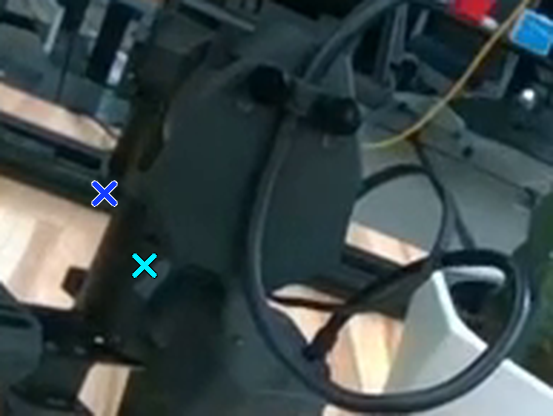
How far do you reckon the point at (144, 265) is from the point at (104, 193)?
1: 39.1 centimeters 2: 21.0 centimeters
1: 39.1 centimeters
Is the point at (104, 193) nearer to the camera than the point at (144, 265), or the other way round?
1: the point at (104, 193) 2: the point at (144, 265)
2: the point at (144, 265)
